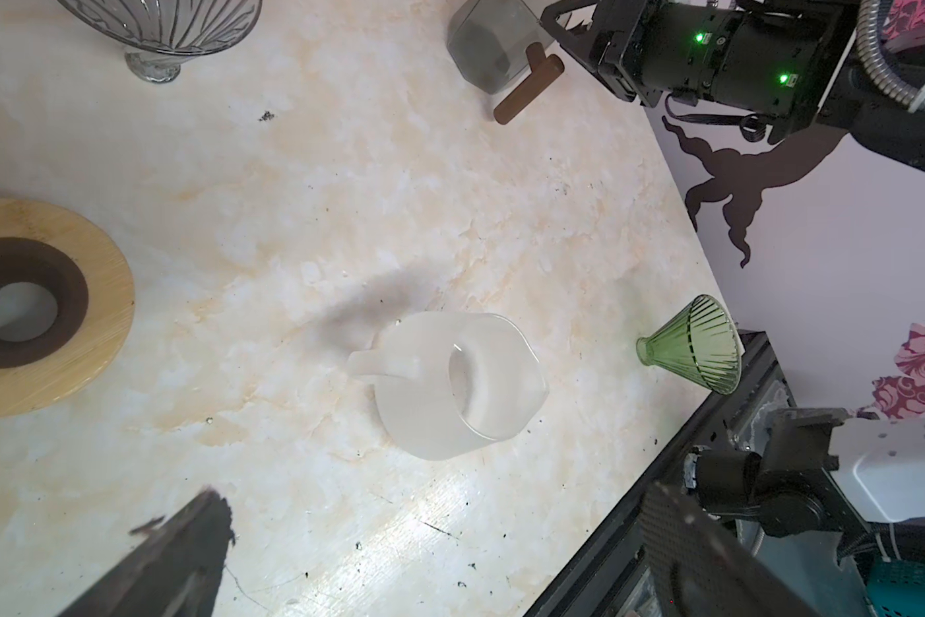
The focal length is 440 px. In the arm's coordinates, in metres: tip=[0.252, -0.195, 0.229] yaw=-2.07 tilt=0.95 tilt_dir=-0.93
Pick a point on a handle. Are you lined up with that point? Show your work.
Handle: at (526, 92)
Spot straight below the gripper: (245, 476)
Error right in the picture ≈ 0.201 m
Error up in the picture ≈ 0.316 m
Picture right, in the arm's axes = (cos(yaw), sin(yaw)) = (cos(-2.07), sin(-2.07)) = (-0.479, -0.878)
Picture up, in the arm's axes = (-sin(yaw), cos(yaw)) = (0.878, -0.479)
Move = error right × picture right + error up × picture up = 0.201 × (-0.479, -0.878) + 0.316 × (0.878, -0.479) = (0.181, -0.328) m
Target = tip + move = (0.252, -0.195) + (0.181, -0.328) = (0.433, -0.523) m
Distance to move = √(0.181² + (-0.328)²) = 0.375 m
Lined up (within 0.02 m)? 0.375 ≥ 0.02, so no
